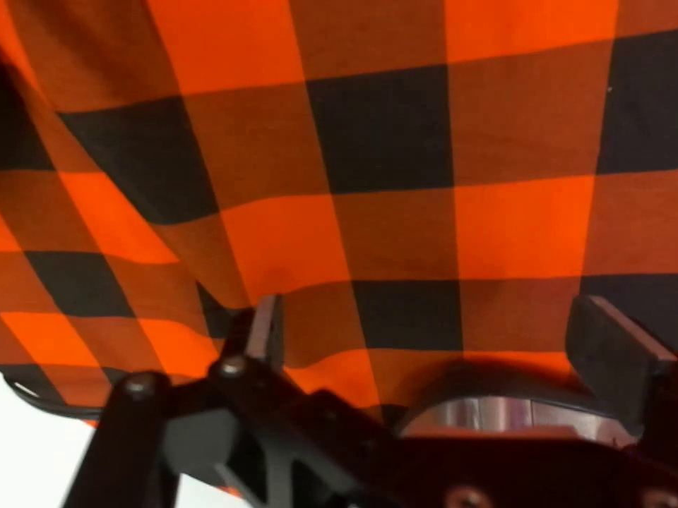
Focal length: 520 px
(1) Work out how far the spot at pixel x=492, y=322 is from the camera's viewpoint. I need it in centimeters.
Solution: 19.8 centimeters.
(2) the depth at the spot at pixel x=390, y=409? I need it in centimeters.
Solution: 24.5 centimeters.
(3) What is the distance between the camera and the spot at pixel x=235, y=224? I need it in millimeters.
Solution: 187 millimeters.
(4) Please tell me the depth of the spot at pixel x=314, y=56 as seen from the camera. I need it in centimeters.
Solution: 14.9 centimeters.
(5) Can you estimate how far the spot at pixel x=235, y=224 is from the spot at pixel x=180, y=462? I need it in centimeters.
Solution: 9.7 centimeters.
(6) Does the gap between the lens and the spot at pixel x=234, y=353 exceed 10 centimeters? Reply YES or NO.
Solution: YES.
